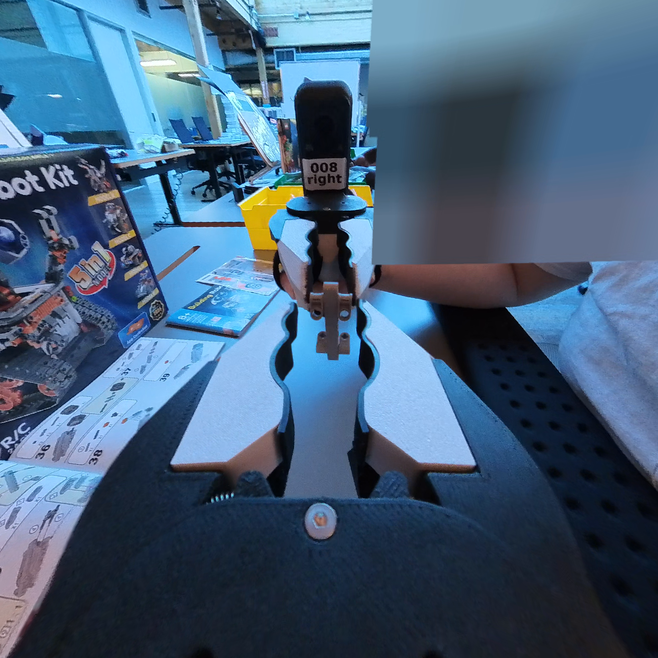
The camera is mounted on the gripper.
Note to self: check how much farther the surface at <60, 82> is from the camera than the surface at <141, 445>. -> 387.8 cm
Of the beam at <331, 327> and the kit box at <64, 284>, is the latter farther from the camera? -> Yep
How far does the surface at <179, 179> lie from the point of view of this shot? -> 430.8 cm
Work out how far the grey table at <199, 245> is from the camera's viewpoint. -> 68.7 cm
